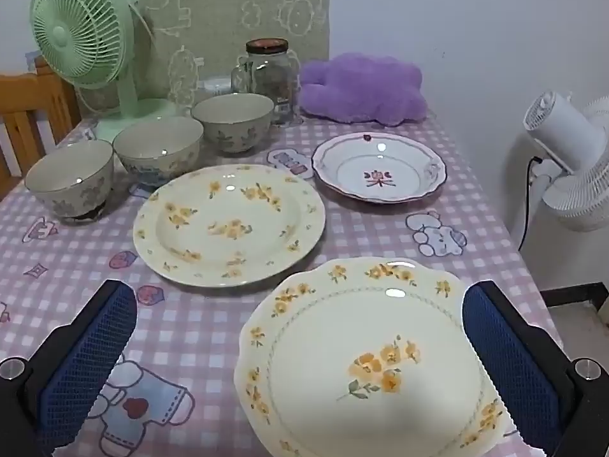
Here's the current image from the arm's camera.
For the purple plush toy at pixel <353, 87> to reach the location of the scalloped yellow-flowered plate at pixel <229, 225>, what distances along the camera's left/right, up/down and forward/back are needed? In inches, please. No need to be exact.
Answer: 7 left, then 8 down, then 9 back
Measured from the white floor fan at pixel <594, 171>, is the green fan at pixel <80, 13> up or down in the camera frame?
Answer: up
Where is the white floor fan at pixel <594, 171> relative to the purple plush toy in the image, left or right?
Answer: right
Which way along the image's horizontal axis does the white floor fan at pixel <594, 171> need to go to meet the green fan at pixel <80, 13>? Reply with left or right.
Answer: left
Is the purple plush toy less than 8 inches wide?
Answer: Yes
